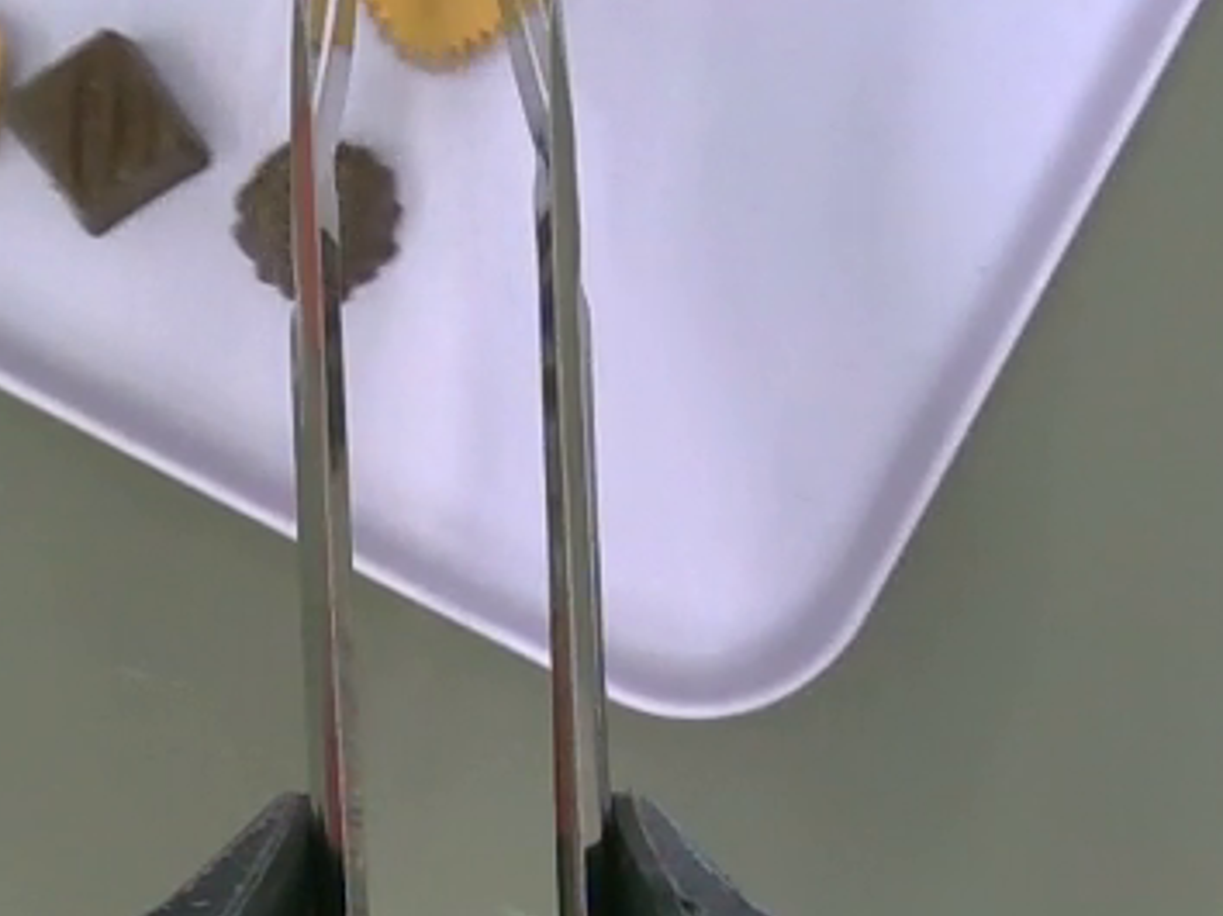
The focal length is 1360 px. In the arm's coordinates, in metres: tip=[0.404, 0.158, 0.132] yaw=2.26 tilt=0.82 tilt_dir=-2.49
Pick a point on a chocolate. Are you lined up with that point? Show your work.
Chocolate: at (95, 115)
Going straight down, the gripper lands at: (450, 707)
Gap right in the image ~ -0.063 m
Gap up in the image ~ 0.105 m
Image right, in the arm's axes = (cos(yaw), sin(yaw)) = (cos(2.26), sin(2.26)) = (-0.636, 0.772)
Image up, in the arm's axes = (-sin(yaw), cos(yaw)) = (-0.772, -0.636)
Move = gap right * image right + gap up * image up = -0.063 * (-0.636, 0.772) + 0.105 * (-0.772, -0.636) = (-0.041, -0.115) m
Target = tip + move = (0.404, 0.158) + (-0.041, -0.115) = (0.363, 0.043) m
Distance to move = sqrt((-0.041)**2 + (-0.115)**2) = 0.122 m
Lined up (within 0.02 m)? 0.122 >= 0.02, so no
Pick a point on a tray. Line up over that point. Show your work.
Tray: at (879, 22)
Going straight down, the gripper lands at: (450, 707)
Gap right in the image ~ 0.079 m
Gap up in the image ~ 0.128 m
Image right, in the arm's axes = (cos(yaw), sin(yaw)) = (cos(2.26), sin(2.26)) = (-0.636, 0.772)
Image up, in the arm's axes = (-sin(yaw), cos(yaw)) = (-0.772, -0.636)
Move = gap right * image right + gap up * image up = 0.079 * (-0.636, 0.772) + 0.128 * (-0.772, -0.636) = (-0.149, -0.020) m
Target = tip + move = (0.404, 0.158) + (-0.149, -0.020) = (0.255, 0.138) m
Distance to move = sqrt((-0.149)**2 + (-0.020)**2) = 0.150 m
Lined up already (within 0.02 m)? 0.150 >= 0.02, so no
